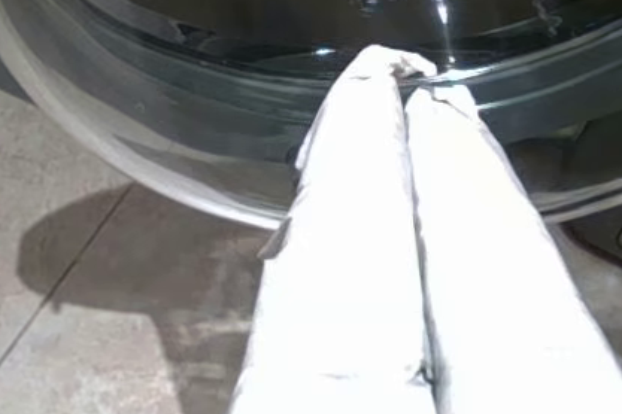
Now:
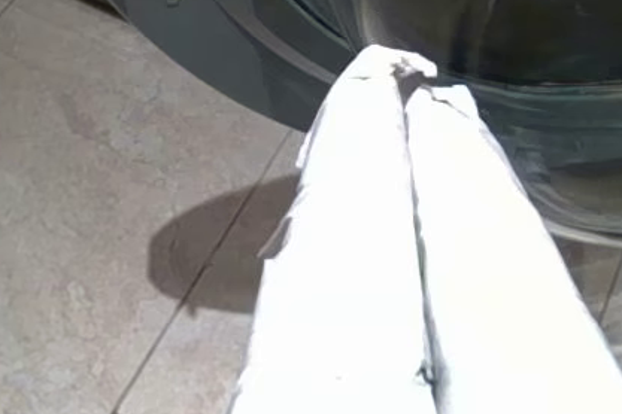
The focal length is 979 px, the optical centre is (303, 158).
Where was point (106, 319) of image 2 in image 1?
out of view
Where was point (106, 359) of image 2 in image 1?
out of view
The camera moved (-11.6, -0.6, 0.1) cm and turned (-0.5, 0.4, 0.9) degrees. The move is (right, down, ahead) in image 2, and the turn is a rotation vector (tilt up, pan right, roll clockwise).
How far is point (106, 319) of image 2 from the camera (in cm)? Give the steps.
In image 1: out of view, so can't triangulate
Depth by eye ≈ 80.2 cm
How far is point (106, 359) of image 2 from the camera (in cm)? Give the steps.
In image 1: out of view, so can't triangulate
Depth by eye ≈ 78.4 cm
